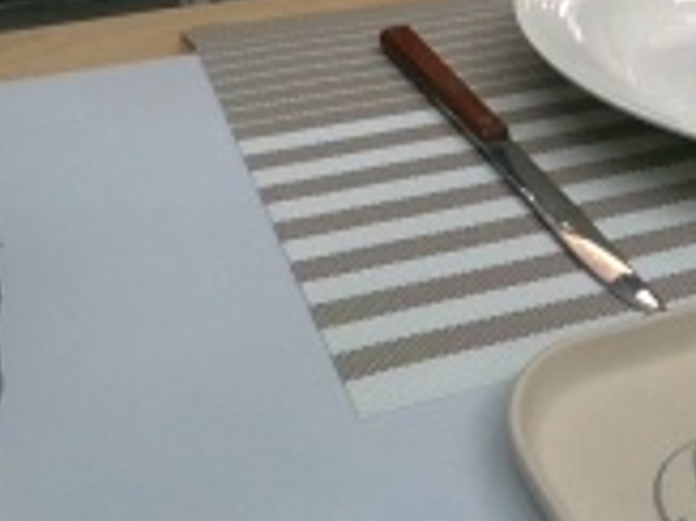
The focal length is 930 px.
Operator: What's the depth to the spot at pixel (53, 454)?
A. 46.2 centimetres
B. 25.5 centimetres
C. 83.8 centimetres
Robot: B
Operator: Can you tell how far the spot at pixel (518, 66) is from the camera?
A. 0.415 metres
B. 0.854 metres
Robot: A
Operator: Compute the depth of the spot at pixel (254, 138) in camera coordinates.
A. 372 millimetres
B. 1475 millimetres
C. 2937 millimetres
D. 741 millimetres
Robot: A
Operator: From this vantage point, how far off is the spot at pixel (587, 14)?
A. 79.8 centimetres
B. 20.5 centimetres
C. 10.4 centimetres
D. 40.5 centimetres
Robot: D
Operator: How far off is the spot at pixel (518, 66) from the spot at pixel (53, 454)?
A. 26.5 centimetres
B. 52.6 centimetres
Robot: A
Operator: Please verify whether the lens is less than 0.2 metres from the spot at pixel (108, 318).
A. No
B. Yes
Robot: A
